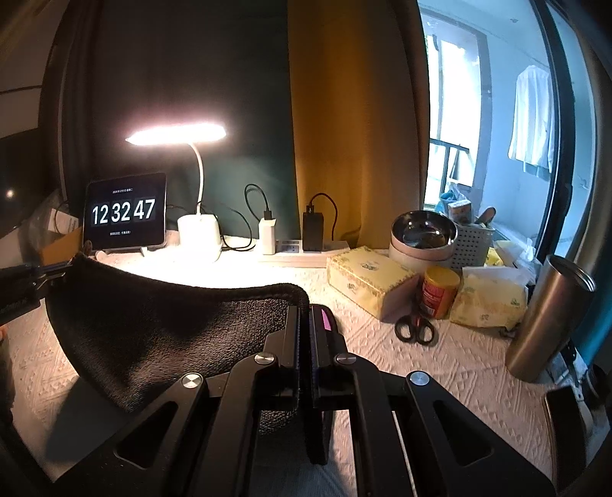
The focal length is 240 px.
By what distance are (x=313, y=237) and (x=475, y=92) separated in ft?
7.612

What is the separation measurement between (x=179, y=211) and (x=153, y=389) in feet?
1.606

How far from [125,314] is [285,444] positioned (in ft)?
0.546

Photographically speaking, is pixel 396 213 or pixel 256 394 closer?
pixel 256 394

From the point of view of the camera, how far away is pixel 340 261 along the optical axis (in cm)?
36.5

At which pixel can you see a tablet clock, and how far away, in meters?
(125, 212), 0.441 meters

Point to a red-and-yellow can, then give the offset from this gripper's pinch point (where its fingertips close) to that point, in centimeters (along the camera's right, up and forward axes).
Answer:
[439, 293], offset (19.2, -2.5, 16.1)

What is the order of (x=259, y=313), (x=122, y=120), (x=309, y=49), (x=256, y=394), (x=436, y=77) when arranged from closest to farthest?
(x=256, y=394) → (x=259, y=313) → (x=309, y=49) → (x=122, y=120) → (x=436, y=77)

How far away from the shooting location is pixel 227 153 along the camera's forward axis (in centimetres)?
43.5

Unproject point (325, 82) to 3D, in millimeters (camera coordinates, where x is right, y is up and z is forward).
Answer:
(42, 315, 360)

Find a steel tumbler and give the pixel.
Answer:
(547, 317)

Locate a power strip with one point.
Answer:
(302, 254)

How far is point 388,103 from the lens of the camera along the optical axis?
0.336 m

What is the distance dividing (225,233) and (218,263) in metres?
0.110

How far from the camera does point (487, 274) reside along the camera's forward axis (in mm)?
265

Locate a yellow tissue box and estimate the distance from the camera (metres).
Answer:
[367, 279], 0.319 metres

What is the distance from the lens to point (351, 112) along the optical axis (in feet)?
1.206

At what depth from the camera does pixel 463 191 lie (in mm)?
1803

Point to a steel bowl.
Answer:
[423,233]

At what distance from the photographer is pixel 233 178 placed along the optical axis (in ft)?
1.507

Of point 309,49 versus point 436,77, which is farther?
point 436,77

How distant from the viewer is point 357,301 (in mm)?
339

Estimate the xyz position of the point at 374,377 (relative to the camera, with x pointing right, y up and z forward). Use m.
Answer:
(0.023, -0.041, 0.065)
